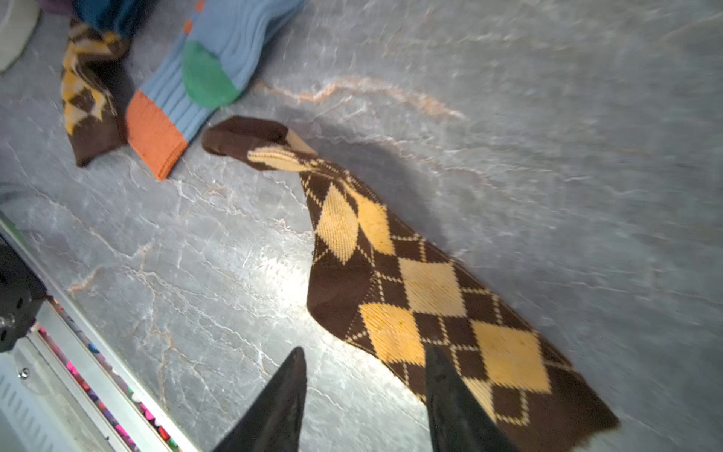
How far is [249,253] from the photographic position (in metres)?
0.194

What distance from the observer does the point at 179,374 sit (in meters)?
0.202

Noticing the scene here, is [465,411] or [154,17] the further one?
[154,17]

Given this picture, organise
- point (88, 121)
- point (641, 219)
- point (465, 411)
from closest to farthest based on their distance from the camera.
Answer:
point (465, 411) → point (641, 219) → point (88, 121)

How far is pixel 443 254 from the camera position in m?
0.162

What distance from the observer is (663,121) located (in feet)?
0.460

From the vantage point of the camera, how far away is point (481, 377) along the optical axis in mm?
149

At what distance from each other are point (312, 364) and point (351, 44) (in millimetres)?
216

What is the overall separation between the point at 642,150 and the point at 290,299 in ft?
0.761

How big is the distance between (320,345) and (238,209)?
0.373 feet

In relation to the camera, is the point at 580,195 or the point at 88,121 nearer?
the point at 580,195

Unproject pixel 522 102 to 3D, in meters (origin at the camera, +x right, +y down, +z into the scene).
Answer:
(0.098, -0.068, 0.157)

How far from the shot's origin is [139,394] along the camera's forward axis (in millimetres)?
214

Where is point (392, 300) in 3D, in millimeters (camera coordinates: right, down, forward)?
(19, 48, 162)

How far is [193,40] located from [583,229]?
0.304 metres

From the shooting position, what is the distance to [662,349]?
0.135 m

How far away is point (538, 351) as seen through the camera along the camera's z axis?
0.146 meters

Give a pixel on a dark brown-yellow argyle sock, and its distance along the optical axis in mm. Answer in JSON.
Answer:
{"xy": [411, 281], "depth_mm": 161}
